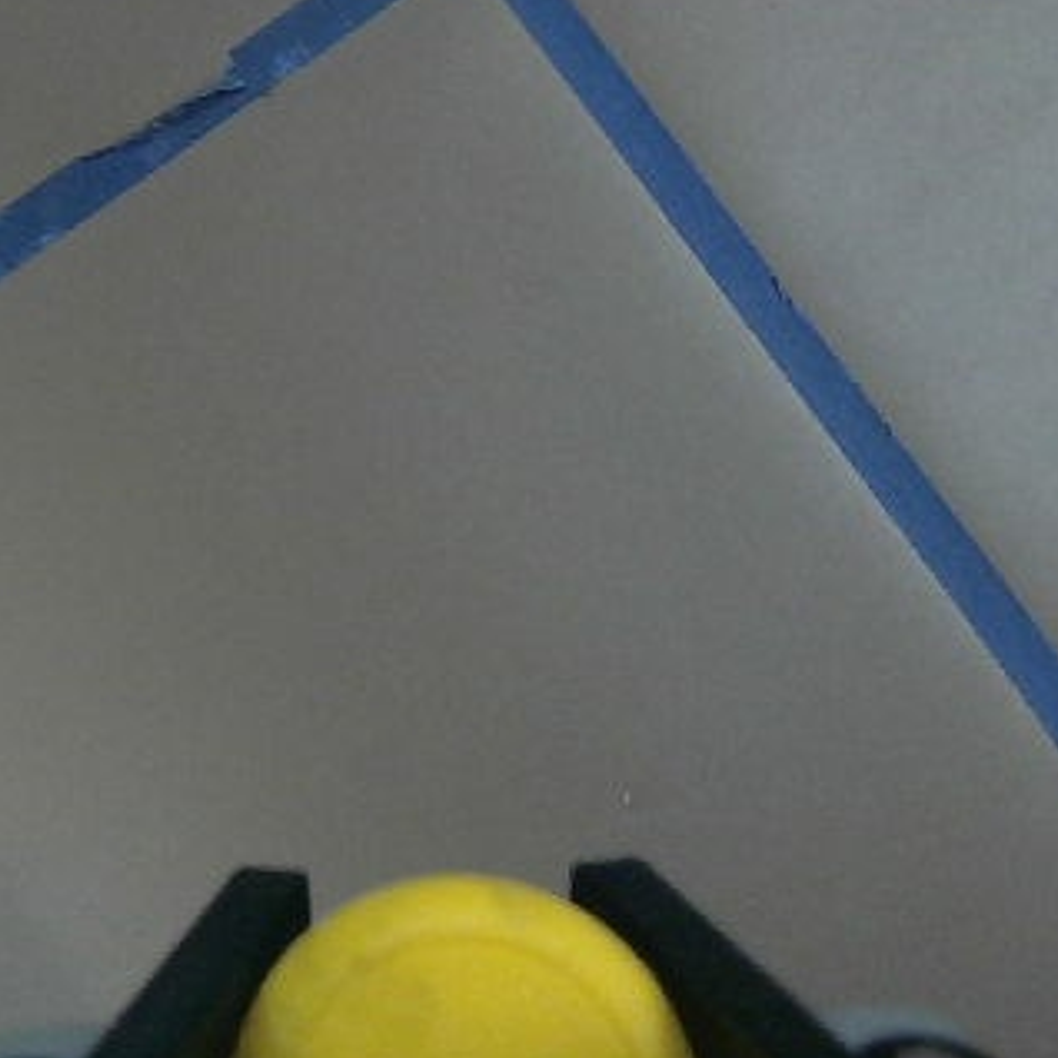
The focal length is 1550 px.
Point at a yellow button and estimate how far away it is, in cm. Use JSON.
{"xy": [457, 1029], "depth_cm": 12.5}
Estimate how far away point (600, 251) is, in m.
0.278
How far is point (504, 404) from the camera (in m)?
0.275
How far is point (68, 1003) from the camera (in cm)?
26.1
